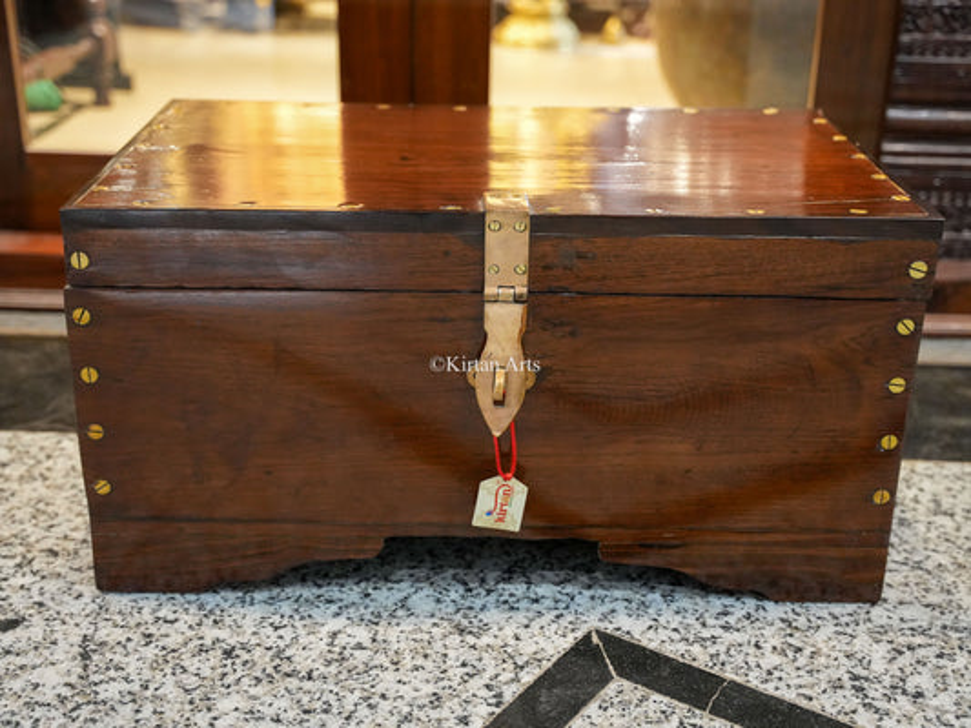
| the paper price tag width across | 3 cm |
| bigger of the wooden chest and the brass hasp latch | the wooden chest |
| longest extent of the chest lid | 49 cm |
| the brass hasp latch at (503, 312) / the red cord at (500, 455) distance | 9 cm |
